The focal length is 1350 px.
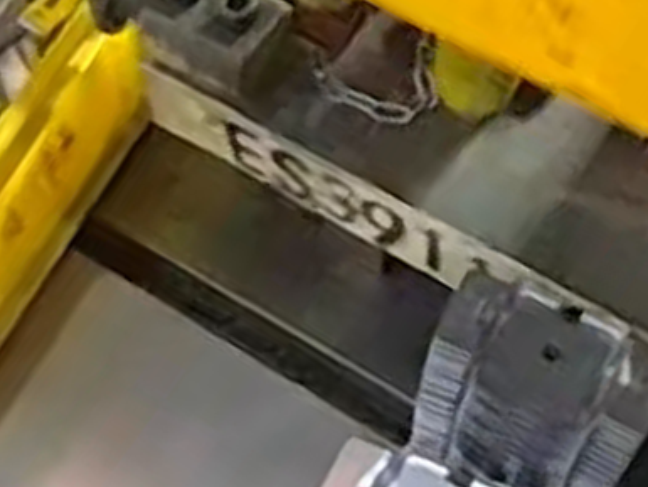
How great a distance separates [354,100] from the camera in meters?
0.630

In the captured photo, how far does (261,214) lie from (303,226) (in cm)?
2.5

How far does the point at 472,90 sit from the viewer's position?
621 mm

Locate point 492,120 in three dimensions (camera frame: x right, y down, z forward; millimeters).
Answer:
(77, -56, 625)

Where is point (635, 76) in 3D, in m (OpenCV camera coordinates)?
(0.063, -0.034, 0.278)

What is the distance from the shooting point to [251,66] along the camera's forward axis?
0.622 m

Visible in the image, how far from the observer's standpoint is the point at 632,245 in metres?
0.602

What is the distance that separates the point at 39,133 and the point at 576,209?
0.257 meters

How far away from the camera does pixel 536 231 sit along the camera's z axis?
23.87 inches

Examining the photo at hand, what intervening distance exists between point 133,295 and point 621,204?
259mm

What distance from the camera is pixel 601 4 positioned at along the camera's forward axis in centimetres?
26.9

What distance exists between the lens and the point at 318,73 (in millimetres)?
629

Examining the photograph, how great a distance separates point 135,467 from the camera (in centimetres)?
68.1

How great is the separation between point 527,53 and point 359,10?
0.358m

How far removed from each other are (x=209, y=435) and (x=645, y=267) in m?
0.236

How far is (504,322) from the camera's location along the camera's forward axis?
21.71 inches

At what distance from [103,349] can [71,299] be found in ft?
0.118

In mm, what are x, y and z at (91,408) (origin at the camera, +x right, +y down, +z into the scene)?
(-119, 85, 689)
